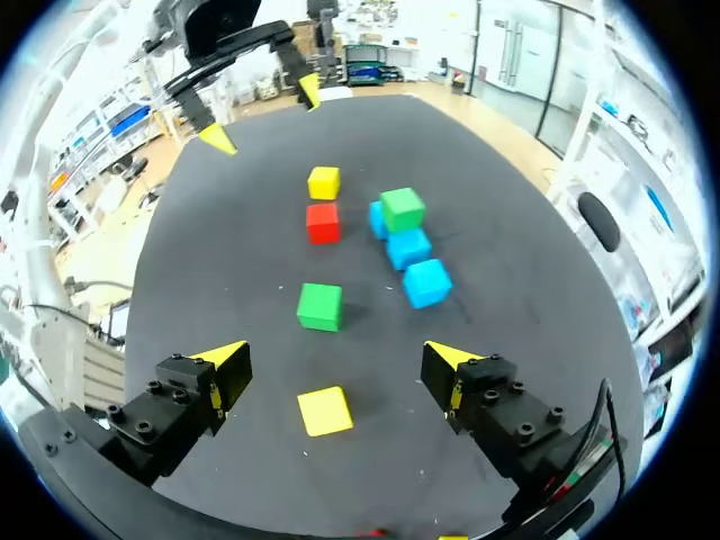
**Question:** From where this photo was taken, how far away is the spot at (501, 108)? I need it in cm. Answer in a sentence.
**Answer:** The distance between the lens and the spot at (501, 108) is 249.7 centimetres.

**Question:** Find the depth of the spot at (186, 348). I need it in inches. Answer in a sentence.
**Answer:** Measured from the camera, the spot at (186, 348) is 7.4 inches away.

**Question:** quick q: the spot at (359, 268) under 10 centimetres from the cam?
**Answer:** no

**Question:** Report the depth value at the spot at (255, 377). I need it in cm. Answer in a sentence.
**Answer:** The camera is separated from the spot at (255, 377) by 17.6 centimetres.

